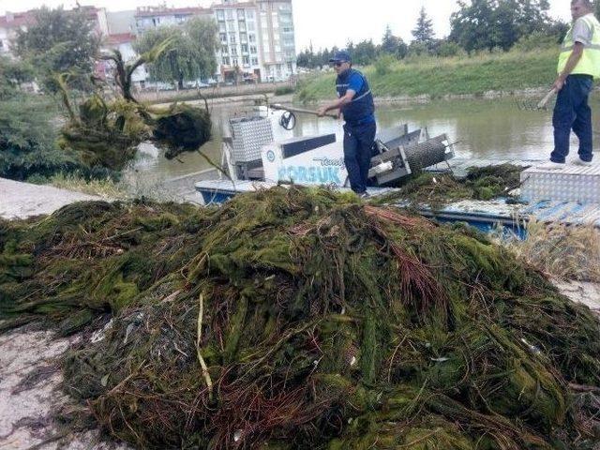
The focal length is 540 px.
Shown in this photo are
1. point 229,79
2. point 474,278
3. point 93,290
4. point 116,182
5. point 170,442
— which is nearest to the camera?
point 170,442

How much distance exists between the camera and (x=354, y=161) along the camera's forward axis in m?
6.77

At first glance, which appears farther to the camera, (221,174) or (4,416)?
(221,174)

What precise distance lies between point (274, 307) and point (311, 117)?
962 inches

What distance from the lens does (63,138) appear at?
15.5 ft

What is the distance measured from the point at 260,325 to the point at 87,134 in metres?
2.51

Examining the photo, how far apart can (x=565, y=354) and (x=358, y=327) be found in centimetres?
119

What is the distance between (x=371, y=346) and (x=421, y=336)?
333 millimetres

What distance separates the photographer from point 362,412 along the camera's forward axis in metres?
2.59

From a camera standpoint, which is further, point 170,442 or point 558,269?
point 558,269

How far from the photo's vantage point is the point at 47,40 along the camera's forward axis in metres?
35.0

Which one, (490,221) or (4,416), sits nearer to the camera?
(4,416)

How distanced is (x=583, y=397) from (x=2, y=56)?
51.5ft

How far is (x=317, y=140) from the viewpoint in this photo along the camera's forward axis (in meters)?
9.09

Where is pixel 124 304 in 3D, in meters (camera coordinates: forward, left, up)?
(4.07, 1.32, -0.60)

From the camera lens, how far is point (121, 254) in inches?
186

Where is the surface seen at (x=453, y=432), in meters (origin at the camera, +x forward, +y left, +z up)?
(2.40, -0.68, -0.92)

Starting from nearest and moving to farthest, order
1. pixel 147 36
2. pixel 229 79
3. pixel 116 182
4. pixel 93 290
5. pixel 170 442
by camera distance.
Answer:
pixel 170 442 → pixel 93 290 → pixel 116 182 → pixel 147 36 → pixel 229 79

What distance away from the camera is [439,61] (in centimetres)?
3525

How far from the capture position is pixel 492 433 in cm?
244

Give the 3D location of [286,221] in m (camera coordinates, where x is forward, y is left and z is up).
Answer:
(3.81, 0.10, 0.02)

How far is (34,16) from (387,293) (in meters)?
39.7

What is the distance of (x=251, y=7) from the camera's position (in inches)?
3110
